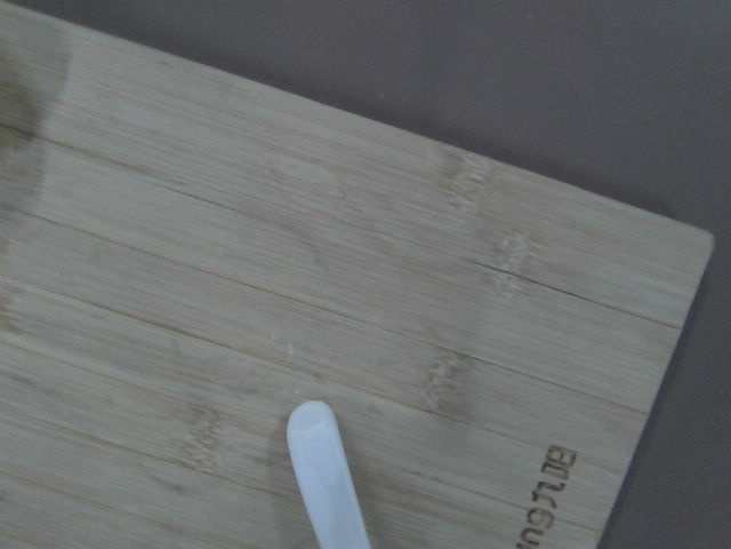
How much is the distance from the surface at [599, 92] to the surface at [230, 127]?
0.126 m

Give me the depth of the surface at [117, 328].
0.181 m

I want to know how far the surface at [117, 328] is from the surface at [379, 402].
0.093 m

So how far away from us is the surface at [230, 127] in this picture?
0.174 m

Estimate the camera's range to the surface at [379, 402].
0.183 m

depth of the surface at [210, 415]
0.184 m

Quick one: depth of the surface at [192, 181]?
0.176 m

